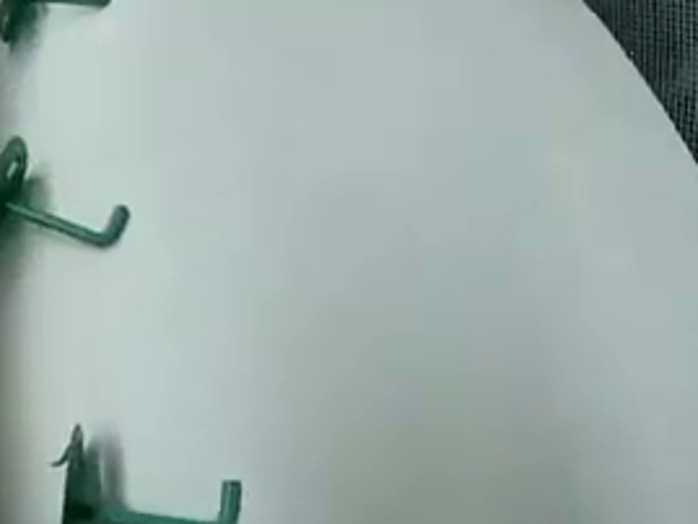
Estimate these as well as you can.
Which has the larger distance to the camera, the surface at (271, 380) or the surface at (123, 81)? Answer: the surface at (123, 81)
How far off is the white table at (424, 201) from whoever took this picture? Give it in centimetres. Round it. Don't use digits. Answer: seventeen centimetres
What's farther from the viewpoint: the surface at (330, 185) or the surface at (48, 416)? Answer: the surface at (330, 185)
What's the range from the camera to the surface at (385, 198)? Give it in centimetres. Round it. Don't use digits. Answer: seventeen centimetres
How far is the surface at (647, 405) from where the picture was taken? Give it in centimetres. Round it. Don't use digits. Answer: fifteen centimetres
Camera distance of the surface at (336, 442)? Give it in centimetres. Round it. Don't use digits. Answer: fourteen centimetres
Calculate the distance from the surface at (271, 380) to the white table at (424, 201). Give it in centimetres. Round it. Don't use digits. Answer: seven centimetres
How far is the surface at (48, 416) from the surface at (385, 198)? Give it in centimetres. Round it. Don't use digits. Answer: twelve centimetres
